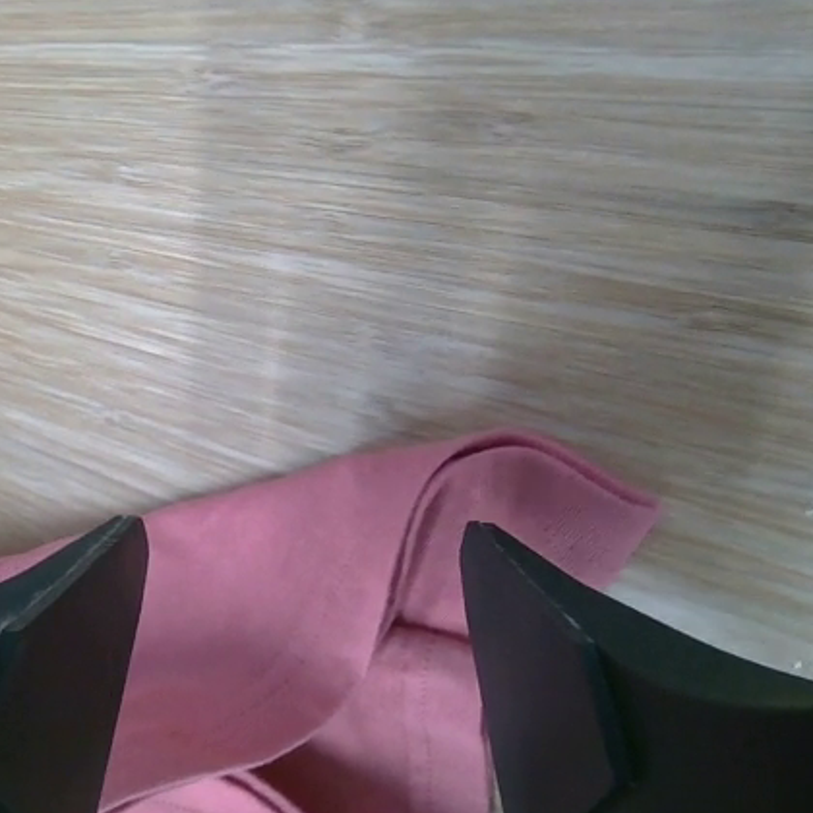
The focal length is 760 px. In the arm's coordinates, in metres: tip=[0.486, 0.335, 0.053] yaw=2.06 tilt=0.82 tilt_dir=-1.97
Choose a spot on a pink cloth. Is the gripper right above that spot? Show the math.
Pink cloth: at (320, 550)
Spot straight below the gripper: (363, 498)
Error right in the image ≈ -0.011 m
Error up in the image ≈ -0.014 m
Image right, in the arm's axes = (cos(yaw), sin(yaw)) = (cos(2.06), sin(2.06)) = (-0.470, 0.883)
Image up, in the arm's axes = (-sin(yaw), cos(yaw)) = (-0.883, -0.470)
Move = error right * image right + error up * image up = -0.011 * (-0.470, 0.883) + (-0.014) * (-0.883, -0.470) = (0.018, -0.003) m
New position = tip + move = (0.486, 0.335) + (0.018, -0.003) = (0.504, 0.332) m
Distance to move = sqrt(0.018^2 + (-0.003)^2) = 0.018 m
Lined up (within 0.02 m)? 0.018 < 0.02, so yes
